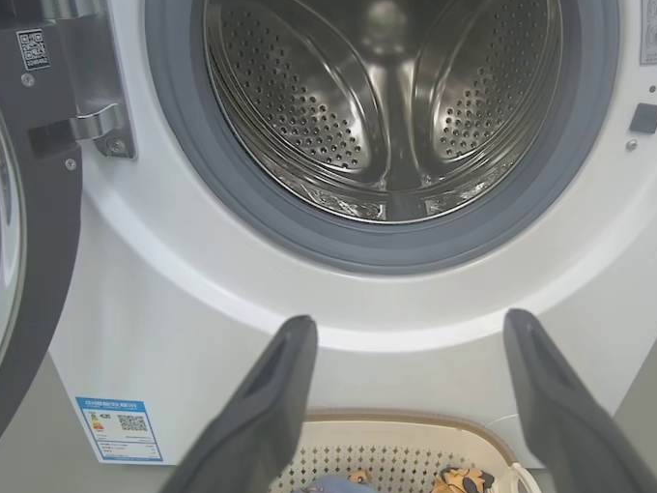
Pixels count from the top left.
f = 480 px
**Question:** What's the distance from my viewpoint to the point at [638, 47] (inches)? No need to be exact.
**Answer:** 12 in

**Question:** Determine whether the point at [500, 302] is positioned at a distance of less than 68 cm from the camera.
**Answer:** Yes

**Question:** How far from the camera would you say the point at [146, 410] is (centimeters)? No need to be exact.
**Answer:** 51 cm

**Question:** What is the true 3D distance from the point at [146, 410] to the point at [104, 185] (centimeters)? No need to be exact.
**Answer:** 25 cm

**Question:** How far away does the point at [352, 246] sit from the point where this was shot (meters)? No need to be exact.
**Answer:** 0.41 m

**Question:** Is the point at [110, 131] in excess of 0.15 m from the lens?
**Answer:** Yes

